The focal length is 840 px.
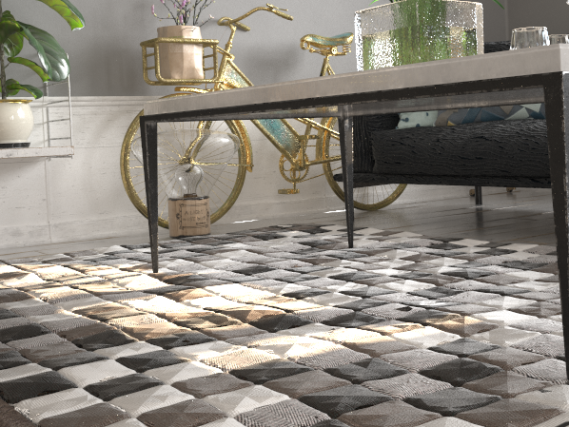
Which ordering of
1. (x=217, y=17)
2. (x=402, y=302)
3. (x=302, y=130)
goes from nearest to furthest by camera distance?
(x=402, y=302) → (x=217, y=17) → (x=302, y=130)

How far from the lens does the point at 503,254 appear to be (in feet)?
8.05

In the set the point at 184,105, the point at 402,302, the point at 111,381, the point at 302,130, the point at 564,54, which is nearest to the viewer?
the point at 564,54

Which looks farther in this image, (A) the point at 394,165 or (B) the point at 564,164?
(A) the point at 394,165

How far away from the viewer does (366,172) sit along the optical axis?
3.63 m

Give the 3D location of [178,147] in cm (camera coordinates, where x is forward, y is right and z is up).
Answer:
(319, -40, 25)

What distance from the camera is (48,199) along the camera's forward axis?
352 cm

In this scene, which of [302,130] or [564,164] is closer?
[564,164]

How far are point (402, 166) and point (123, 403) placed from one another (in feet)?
7.39

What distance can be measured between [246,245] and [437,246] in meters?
0.68

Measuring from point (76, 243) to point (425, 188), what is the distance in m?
2.04

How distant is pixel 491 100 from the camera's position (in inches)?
78.6

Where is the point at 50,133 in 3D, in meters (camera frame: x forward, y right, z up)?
(3.51, -0.96, 0.33)

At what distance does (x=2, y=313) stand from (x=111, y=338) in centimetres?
42

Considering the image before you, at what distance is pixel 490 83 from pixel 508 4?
13.0 ft

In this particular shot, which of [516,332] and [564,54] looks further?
[516,332]

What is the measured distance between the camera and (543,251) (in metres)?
2.45

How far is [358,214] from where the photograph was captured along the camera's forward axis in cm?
407

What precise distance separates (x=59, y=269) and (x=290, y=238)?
87 cm

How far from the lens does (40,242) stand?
3493 millimetres

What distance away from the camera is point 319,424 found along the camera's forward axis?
1.09 meters

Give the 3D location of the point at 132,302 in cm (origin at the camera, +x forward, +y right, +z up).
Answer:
(200, -35, -21)

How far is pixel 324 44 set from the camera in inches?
156
